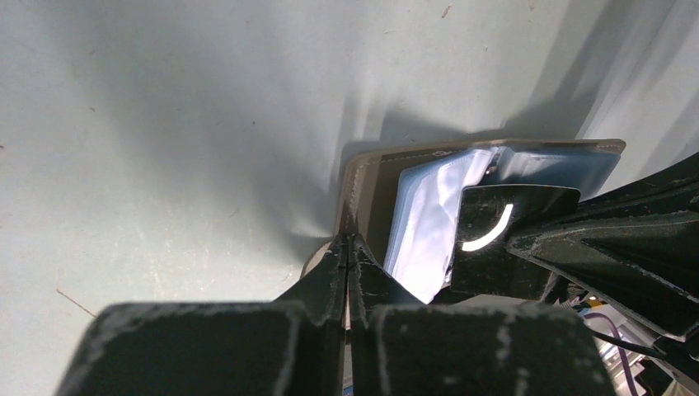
### For the spot at (181,285) and the spot at (258,47), whose distance to the camera is larger?
A: the spot at (258,47)
B: the spot at (181,285)
B

### If you stretched a string from the spot at (631,129) straight to the spot at (61,255), how long would it be?
A: 17.4 centimetres
B: 29.6 centimetres
C: 10.2 centimetres
B

### Of the two, the spot at (130,290) and the spot at (631,129), which one is farther back?
A: the spot at (631,129)
B: the spot at (130,290)
A

### In terms of distance to the camera, which is greater: the spot at (248,91) or the spot at (395,263)?
A: the spot at (395,263)
B: the spot at (248,91)
A

### Estimate how far from the lens the spot at (61,255) is.
A: 10.3 centimetres
B: 6.3 centimetres
A

